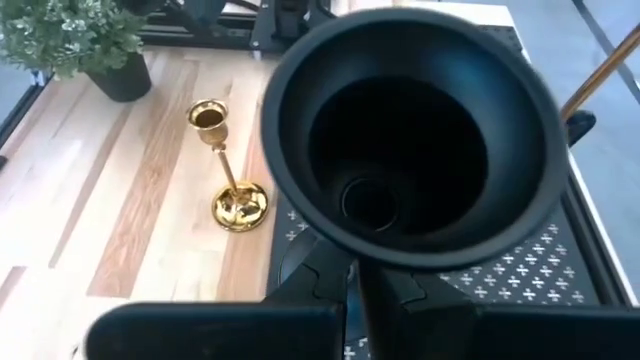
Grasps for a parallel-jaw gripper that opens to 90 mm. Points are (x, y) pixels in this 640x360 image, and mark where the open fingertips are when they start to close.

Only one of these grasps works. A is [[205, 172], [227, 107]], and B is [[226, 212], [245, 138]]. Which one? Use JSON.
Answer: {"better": "A", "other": "finger_hits_object"}

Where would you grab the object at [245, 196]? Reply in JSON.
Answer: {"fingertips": [[186, 147], [245, 129]]}

